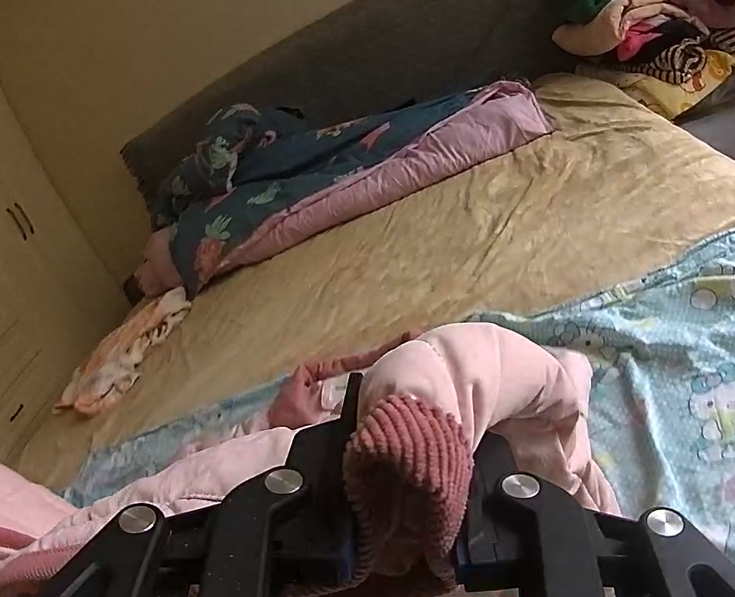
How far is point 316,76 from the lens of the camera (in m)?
1.821

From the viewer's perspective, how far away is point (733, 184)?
55.0 cm

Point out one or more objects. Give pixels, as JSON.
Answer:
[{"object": "jacket", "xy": [110, 509]}]

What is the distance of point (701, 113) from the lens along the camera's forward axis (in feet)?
3.608

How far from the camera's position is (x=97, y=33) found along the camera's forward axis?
197.6 cm

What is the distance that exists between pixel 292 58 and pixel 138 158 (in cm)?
93.0

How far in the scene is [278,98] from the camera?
1879 mm

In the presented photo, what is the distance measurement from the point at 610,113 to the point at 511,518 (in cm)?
115.4

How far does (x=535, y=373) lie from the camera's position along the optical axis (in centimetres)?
11.0

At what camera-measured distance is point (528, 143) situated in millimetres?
1093

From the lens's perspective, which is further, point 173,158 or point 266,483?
point 173,158

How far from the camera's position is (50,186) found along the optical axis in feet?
8.001

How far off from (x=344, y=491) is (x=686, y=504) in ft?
1.109

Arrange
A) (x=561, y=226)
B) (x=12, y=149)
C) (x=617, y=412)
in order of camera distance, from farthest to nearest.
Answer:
(x=12, y=149) > (x=561, y=226) > (x=617, y=412)

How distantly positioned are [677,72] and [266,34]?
1.726 metres

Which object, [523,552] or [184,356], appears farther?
[184,356]

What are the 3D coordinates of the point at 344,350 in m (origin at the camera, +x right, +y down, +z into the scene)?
(-0.036, 0.081, 0.748)

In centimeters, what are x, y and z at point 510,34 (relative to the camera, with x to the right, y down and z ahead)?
(54.8, -103.1, 160.0)
